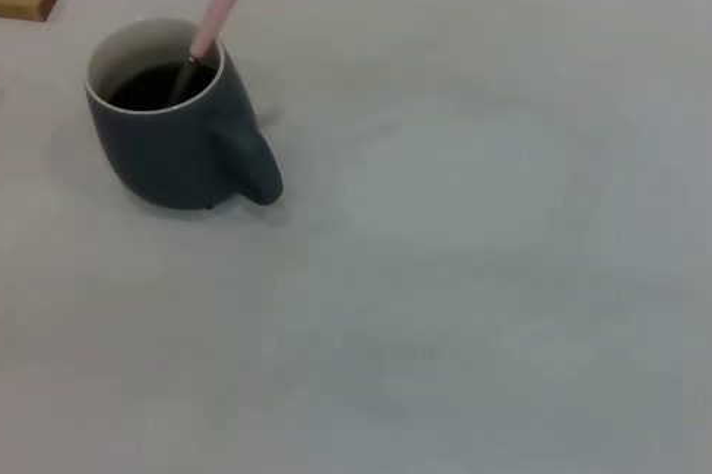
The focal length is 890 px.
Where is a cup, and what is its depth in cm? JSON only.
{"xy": [171, 144], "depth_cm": 51.8}
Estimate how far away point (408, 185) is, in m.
0.599
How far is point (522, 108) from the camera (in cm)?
63.6
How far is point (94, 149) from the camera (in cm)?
60.8
